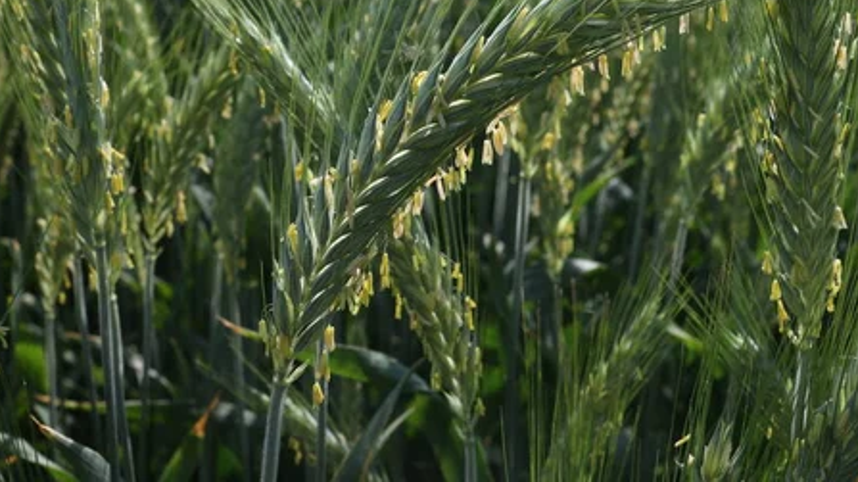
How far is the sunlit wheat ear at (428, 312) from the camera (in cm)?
65.3
